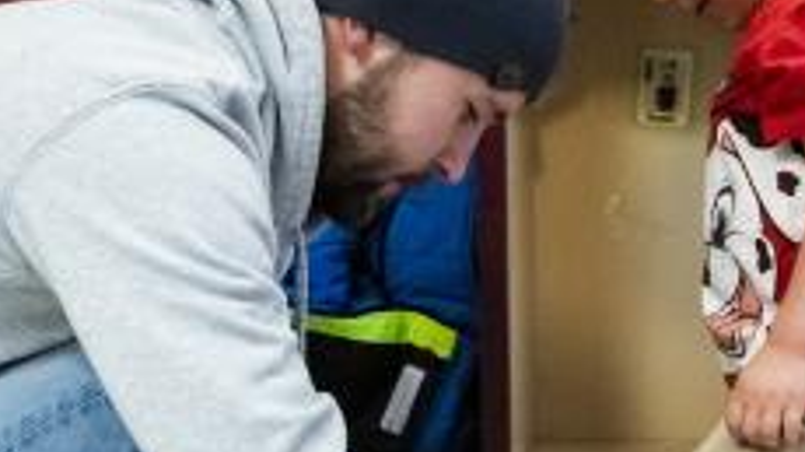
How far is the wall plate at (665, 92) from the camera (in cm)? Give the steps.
Opposite edges: (664, 49), (664, 126)
True size ≈ 8.3 cm
Size in pixels = 126 - 49 = 77 px
Focal length ≈ 1990 px
Depth = focal length × true size / size in pixels = 1990 × 8.3 / 77 = 214.5 cm
